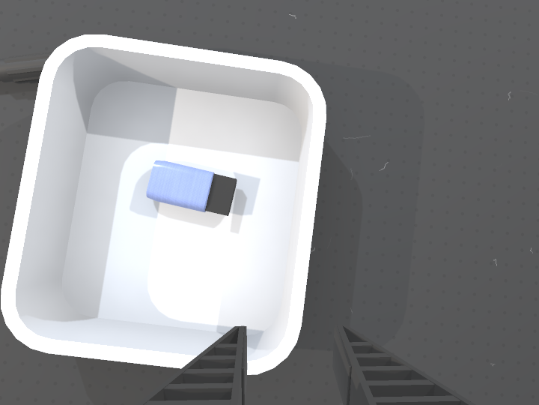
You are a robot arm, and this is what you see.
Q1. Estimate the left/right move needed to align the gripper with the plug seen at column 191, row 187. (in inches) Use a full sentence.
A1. The left/right displacement of the plug seen at column 191, row 187 relative to the tool tip is 2 inches left.

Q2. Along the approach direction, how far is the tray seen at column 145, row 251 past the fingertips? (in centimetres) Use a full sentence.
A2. The fingertips would draw level with the tray seen at column 145, row 251 after a forward move of 11 centimetres.

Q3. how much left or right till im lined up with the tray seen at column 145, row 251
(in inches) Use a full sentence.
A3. The horizontal offset in the image from the tool tip to the tray seen at column 145, row 251 is 3 inches left.

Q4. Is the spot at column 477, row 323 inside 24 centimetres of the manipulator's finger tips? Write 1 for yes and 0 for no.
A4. 1

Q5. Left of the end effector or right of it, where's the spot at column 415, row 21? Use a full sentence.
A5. To bring the tool in line with the spot at column 415, row 21, nudge it right.

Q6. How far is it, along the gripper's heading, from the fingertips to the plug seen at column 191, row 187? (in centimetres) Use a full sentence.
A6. The fingertips would draw level with the plug seen at column 191, row 187 after a forward move of 11 centimetres.

